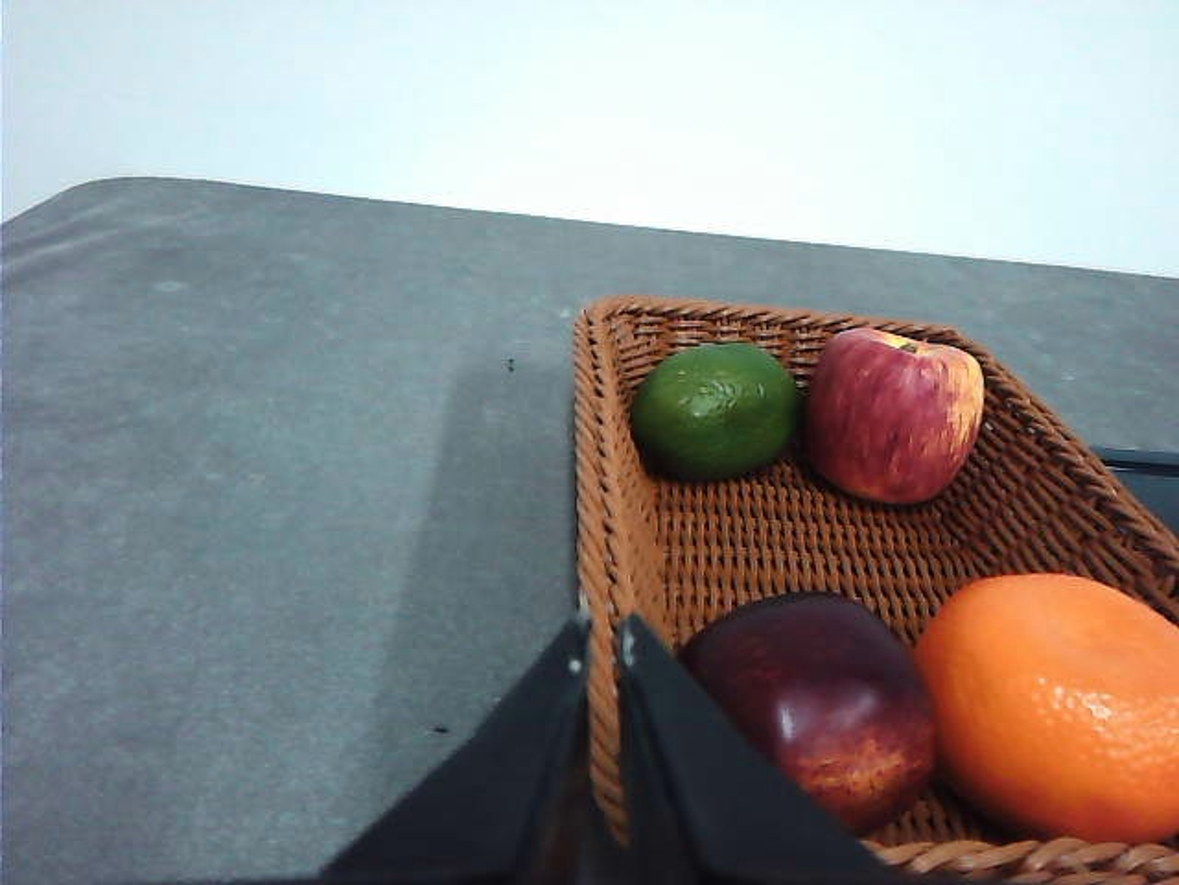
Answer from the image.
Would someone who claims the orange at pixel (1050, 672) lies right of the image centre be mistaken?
No
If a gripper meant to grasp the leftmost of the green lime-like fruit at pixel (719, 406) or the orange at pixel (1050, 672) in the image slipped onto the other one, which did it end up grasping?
The orange
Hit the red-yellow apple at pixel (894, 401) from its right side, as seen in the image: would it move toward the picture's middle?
Yes
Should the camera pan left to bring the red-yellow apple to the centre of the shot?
No
